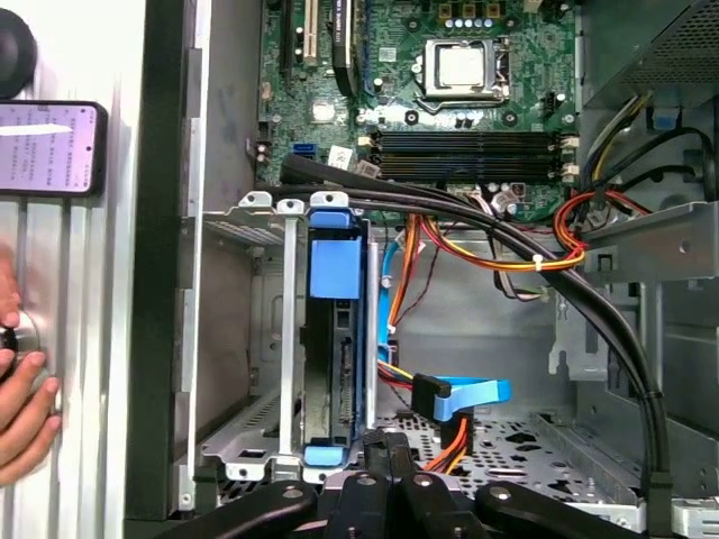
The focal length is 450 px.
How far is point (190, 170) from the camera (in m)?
0.20
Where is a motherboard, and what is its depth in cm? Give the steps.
Pixel: (447, 96)
Opposite edges: (260, 111), (574, 111)
Size in pixels = 574 - 260 = 314 px
Physical size ≈ 24.4 cm
Distance = focal length * physical size / size in pixels = 450 * 24.4 / 314 = 35.0 cm
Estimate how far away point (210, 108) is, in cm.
26.8
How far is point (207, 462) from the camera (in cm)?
19.4
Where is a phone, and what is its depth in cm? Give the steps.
Pixel: (53, 140)
Opposite edges: (52, 195), (54, 101)
Size in pixels = sqrt((54 - 52)^2 + (195 - 101)^2) = 94 px
Physical size ≈ 8.0 cm
Distance = focal length * physical size / size in pixels = 450 * 8.0 / 94 = 38.3 cm
